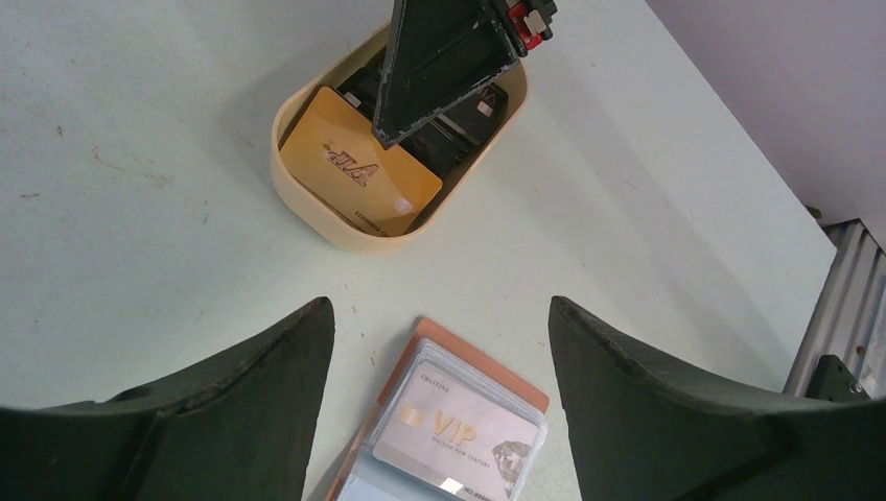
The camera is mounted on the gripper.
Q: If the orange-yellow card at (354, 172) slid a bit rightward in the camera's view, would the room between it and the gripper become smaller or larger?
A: smaller
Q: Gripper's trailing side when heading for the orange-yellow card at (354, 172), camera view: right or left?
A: right
